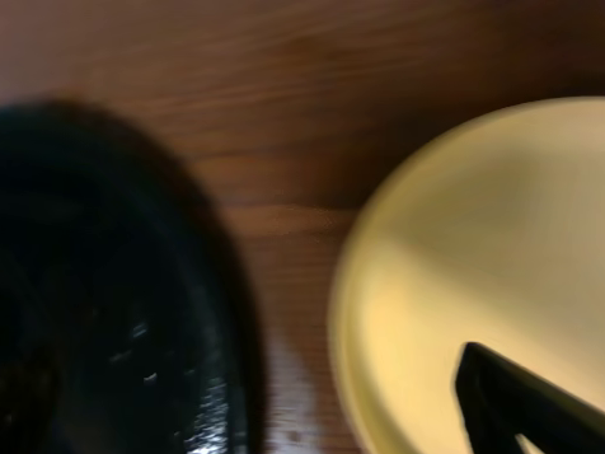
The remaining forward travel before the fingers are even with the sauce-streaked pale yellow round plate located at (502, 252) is 3.6 in.
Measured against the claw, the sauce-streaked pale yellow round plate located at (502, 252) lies right.
